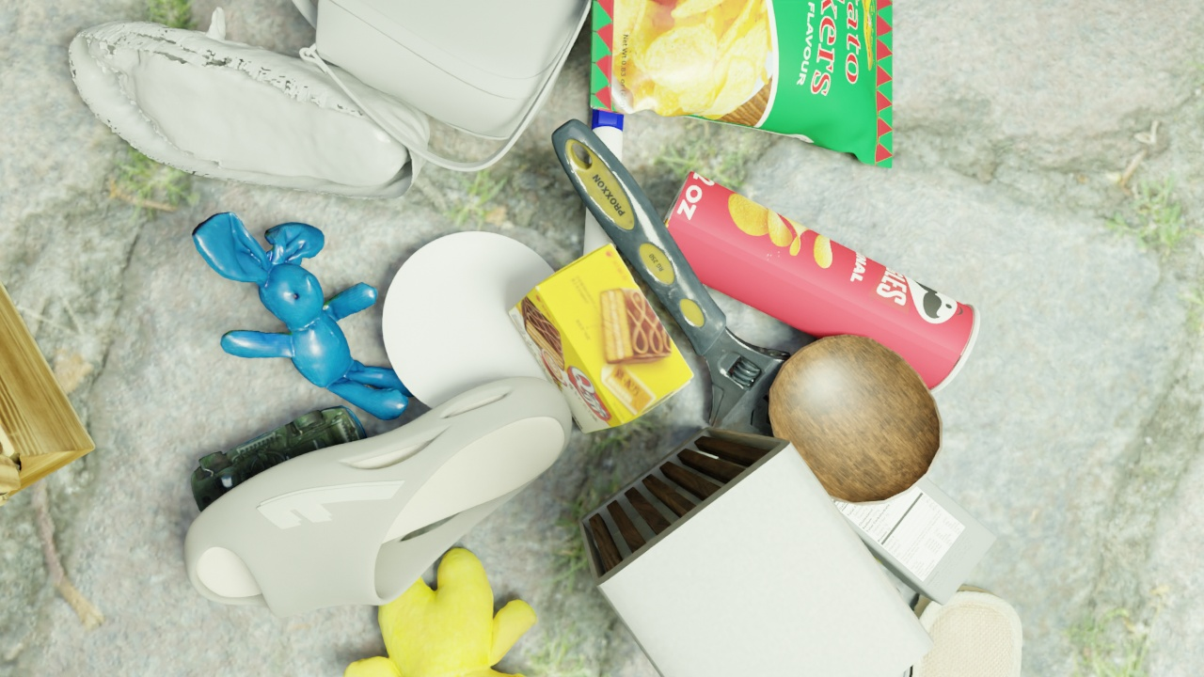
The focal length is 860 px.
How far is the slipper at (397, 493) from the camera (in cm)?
55.4
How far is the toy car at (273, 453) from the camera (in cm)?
58.8
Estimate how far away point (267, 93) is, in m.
0.553
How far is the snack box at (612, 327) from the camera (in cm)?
57.9
